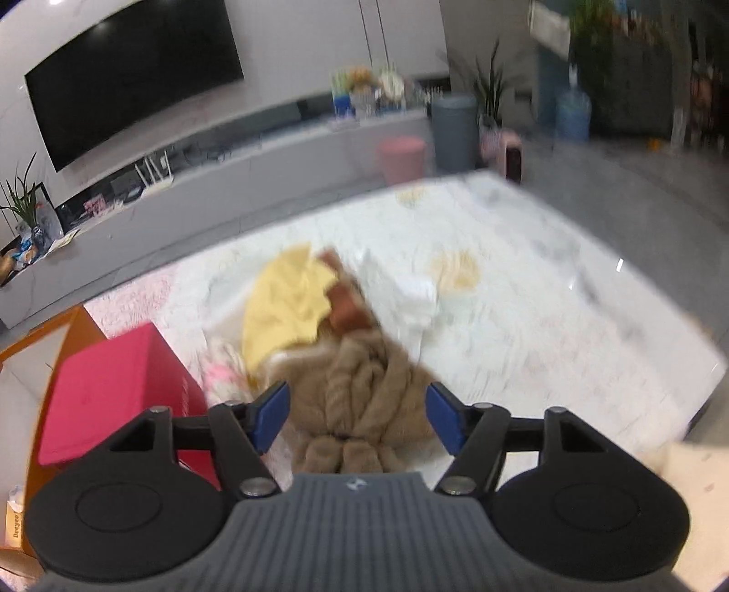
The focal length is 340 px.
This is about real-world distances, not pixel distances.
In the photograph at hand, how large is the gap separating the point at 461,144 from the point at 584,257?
50.15 inches

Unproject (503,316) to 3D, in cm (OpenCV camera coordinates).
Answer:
(15.3, 1.0, 34.3)

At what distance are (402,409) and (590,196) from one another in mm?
1562

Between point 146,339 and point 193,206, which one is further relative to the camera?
point 193,206

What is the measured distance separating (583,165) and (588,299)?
1.744 m

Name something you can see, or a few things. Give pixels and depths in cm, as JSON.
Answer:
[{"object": "brown plush toy", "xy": [361, 390], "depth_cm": 24.2}, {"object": "red box", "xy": [114, 387], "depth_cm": 20.3}, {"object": "yellow cloth", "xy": [287, 297], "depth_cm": 32.0}]

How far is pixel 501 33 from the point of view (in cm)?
145.3

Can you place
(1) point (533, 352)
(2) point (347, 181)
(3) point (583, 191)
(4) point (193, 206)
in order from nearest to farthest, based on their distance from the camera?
1. (1) point (533, 352)
2. (3) point (583, 191)
3. (4) point (193, 206)
4. (2) point (347, 181)

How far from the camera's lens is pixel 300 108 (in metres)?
1.571

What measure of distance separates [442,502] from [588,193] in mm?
1711

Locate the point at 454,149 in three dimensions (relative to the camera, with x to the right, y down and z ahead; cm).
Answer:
(45.0, -75.4, 146.3)

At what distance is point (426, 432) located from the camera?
0.238 m

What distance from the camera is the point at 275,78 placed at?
4.624 feet

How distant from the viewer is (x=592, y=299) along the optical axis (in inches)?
13.20

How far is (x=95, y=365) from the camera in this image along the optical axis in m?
0.223

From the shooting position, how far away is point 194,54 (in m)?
1.125

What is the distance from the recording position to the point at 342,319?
28.6cm

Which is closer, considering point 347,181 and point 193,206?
point 193,206
